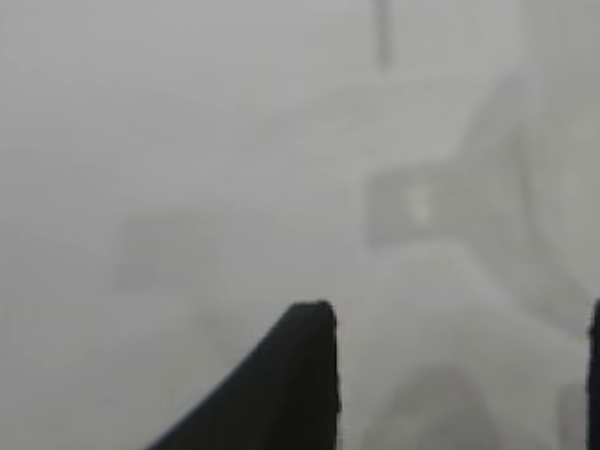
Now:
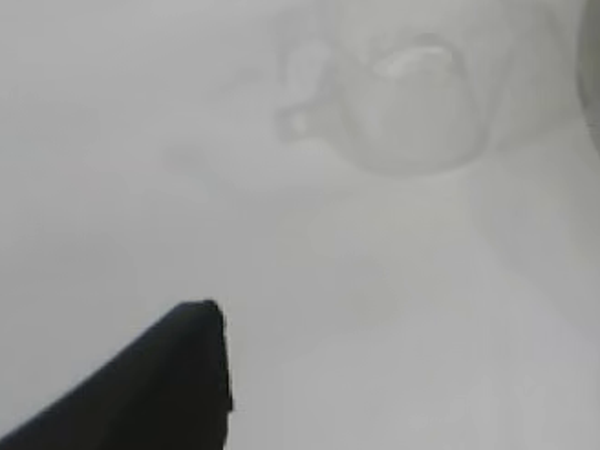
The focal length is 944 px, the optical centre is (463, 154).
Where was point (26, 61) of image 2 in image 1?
out of view
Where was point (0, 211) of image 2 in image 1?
out of view
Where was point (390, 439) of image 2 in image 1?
out of view
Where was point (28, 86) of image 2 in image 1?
out of view
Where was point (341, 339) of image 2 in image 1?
out of view
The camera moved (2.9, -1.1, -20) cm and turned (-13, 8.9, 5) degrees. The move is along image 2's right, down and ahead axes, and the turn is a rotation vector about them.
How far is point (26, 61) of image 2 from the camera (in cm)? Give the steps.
Same point in image 1: out of view, so can't triangulate
Depth by eye ≈ 37.1 cm
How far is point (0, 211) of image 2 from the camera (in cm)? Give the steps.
Same point in image 1: out of view, so can't triangulate
Depth by eye ≈ 34.2 cm
